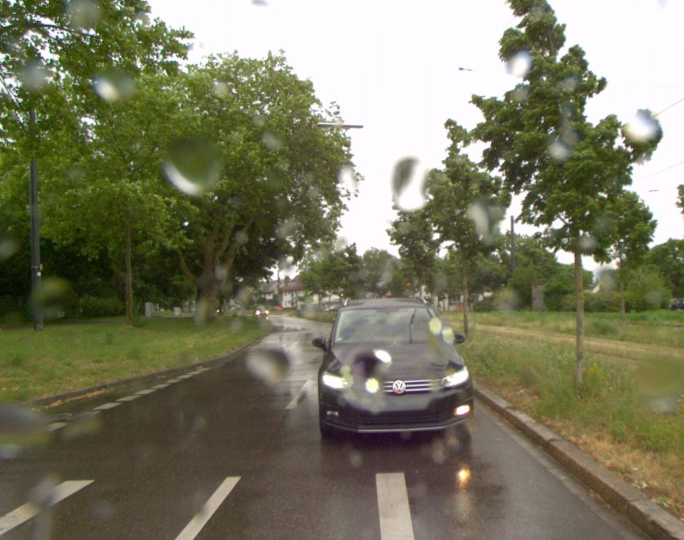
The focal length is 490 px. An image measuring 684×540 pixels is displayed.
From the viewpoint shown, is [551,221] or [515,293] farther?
[515,293]

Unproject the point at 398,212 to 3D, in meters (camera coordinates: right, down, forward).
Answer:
(2.54, -2.44, 21.51)

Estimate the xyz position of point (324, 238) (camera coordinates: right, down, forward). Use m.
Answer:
(-0.96, -2.01, 33.81)

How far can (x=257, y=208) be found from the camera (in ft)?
102

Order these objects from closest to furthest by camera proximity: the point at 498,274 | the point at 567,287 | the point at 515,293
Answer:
the point at 567,287 → the point at 515,293 → the point at 498,274

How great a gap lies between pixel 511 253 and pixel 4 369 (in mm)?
59255

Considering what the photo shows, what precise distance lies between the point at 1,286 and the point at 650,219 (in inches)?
1243

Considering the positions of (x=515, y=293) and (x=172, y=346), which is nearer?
(x=172, y=346)

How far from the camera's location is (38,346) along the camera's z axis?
592 inches

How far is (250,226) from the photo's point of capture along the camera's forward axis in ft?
109

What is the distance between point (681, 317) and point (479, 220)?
819 inches

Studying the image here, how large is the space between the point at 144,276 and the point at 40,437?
156 feet

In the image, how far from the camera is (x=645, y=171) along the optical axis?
257 inches

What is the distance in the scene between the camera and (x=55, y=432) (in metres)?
7.16

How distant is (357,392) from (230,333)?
68.9 feet

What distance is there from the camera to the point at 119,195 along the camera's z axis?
23.6 metres

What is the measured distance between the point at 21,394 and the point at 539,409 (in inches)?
335

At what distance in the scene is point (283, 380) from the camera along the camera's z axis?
1123 cm

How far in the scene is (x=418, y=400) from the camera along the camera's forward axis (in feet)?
16.3

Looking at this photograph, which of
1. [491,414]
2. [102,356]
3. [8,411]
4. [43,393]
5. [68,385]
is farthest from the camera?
[102,356]

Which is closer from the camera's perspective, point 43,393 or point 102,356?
point 43,393

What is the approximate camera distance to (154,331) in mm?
22272

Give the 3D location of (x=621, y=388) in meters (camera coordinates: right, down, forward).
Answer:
(4.54, 1.91, 7.53)
